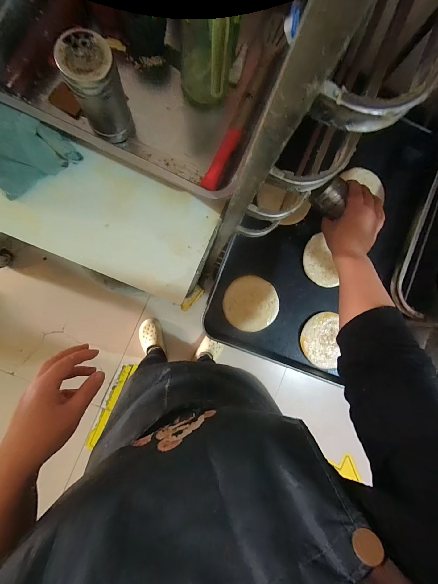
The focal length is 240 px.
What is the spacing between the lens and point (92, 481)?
0.720 ft

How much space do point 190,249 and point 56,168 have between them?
0.23 metres

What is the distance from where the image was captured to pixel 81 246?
36.8 cm

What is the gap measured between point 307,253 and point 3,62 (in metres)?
0.59

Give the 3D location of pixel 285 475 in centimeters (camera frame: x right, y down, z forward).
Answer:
(5.0, 13.8, 18.2)

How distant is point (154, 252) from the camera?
0.40m

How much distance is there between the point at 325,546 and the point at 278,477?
0.04 metres

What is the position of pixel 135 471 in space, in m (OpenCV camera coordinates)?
(-0.074, 0.159, 0.213)

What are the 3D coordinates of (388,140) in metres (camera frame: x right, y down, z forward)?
(0.457, -0.409, 0.652)

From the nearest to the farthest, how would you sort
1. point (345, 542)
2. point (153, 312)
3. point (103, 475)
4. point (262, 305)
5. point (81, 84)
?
point (345, 542)
point (103, 475)
point (81, 84)
point (262, 305)
point (153, 312)

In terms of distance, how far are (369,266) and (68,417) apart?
0.46 meters

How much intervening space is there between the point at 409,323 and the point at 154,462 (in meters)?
0.57

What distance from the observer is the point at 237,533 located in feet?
0.52

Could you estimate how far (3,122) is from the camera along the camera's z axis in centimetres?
32.8

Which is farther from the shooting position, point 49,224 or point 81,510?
point 49,224

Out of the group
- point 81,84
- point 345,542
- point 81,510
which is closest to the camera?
point 345,542

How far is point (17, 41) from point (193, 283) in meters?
0.43

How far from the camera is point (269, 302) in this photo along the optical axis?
526 millimetres

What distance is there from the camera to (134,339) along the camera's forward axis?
1235 millimetres

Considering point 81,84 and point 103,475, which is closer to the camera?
point 103,475

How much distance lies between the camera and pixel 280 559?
0.14 meters

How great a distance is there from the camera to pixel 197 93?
402 mm

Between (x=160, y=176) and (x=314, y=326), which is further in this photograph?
(x=314, y=326)
